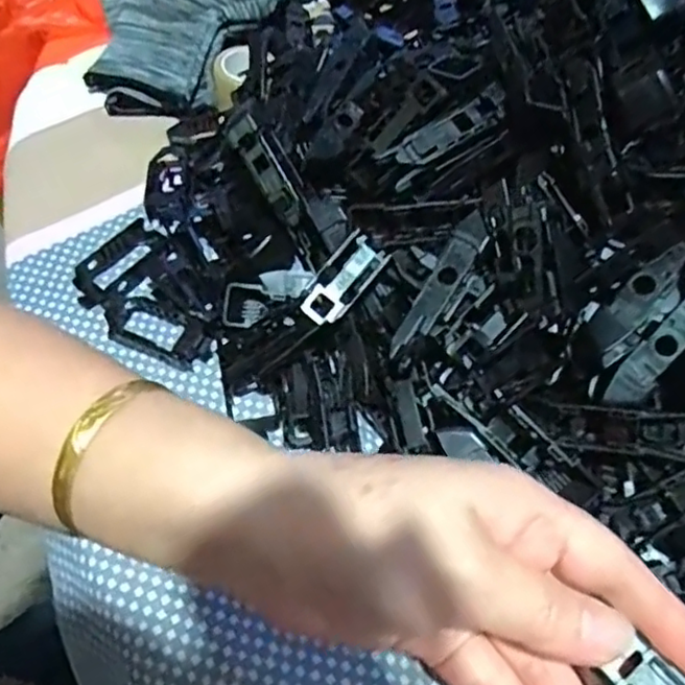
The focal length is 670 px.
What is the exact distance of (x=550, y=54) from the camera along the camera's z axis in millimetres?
275

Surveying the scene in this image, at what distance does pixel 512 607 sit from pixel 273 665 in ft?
0.323

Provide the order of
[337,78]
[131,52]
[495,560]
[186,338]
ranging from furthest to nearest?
[131,52] > [337,78] > [186,338] > [495,560]

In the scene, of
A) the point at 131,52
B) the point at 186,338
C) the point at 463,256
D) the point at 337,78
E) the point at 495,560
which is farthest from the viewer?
the point at 131,52

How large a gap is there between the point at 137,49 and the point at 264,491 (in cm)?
32.2

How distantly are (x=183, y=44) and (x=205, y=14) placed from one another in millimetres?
21

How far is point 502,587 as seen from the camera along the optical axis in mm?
167

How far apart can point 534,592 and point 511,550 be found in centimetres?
1.7

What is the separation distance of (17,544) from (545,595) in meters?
1.094

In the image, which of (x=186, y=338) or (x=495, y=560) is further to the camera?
(x=186, y=338)

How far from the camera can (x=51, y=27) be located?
1.462 ft

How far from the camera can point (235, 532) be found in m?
0.176

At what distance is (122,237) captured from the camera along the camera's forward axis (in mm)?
327

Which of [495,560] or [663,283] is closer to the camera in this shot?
[495,560]

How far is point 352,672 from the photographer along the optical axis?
227 mm

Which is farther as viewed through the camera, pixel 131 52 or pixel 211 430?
pixel 131 52

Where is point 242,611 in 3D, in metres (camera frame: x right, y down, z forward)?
(-0.035, 0.094, 0.237)

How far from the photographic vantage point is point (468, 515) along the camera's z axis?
0.563ft

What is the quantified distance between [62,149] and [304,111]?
14.9 centimetres

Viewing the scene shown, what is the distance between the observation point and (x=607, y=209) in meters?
0.252

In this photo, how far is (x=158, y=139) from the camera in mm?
366

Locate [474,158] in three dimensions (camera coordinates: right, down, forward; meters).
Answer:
(0.055, -0.077, 0.281)

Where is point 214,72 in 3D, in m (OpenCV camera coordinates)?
(-0.073, -0.154, 0.384)
